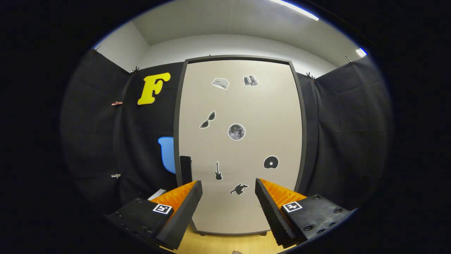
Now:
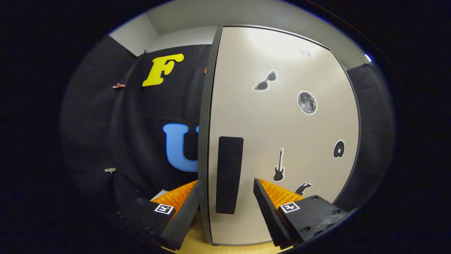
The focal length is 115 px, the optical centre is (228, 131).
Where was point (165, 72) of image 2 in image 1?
[156, 92]
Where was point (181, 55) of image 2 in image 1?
[168, 75]
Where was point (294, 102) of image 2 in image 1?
[225, 133]
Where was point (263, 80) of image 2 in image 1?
[206, 120]
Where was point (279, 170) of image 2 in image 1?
[218, 173]
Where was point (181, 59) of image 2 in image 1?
[168, 79]
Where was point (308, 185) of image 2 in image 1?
[244, 185]
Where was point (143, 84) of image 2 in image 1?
[138, 103]
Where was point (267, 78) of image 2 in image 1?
[209, 118]
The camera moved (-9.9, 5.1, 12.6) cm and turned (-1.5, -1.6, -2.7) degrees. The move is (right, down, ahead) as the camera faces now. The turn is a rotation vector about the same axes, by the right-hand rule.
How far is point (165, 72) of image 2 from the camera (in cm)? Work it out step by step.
Same point in image 1: (156, 92)
Lens distortion: too large to triangulate
Depth by eye ≈ 55.6 cm
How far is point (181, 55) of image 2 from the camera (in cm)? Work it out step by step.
Same point in image 1: (168, 75)
Lens distortion: too large to triangulate
Depth by eye ≈ 56.2 cm
